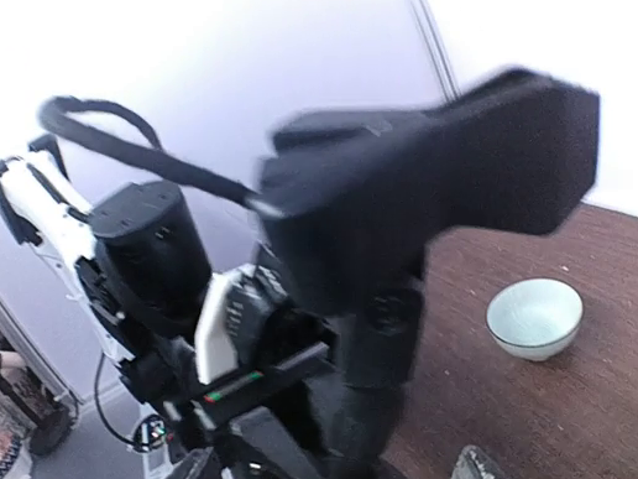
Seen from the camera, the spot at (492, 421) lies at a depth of 383 millimetres.
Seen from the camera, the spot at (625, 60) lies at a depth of 463 millimetres.
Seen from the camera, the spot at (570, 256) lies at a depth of 544 millimetres.
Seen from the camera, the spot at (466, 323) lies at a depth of 530 millimetres.
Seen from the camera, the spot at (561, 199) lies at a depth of 83 millimetres.
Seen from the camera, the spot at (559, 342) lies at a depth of 367 millimetres.
